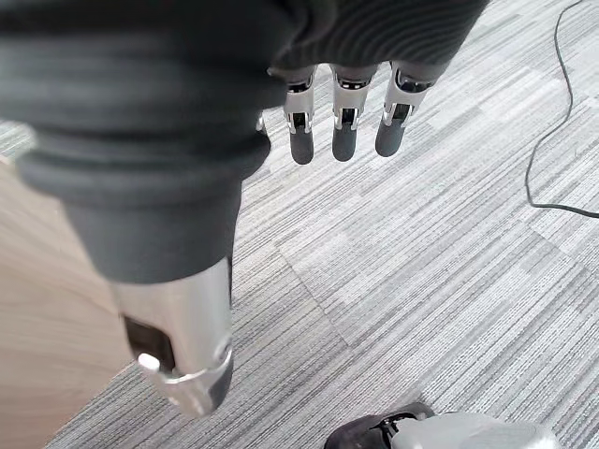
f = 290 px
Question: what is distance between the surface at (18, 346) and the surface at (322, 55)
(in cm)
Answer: 51.3 cm

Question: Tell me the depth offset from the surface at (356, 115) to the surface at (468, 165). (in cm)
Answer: 52.4 cm

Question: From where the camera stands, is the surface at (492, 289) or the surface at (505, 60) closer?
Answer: The surface at (492, 289)

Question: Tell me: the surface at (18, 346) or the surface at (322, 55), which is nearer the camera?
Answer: The surface at (322, 55)

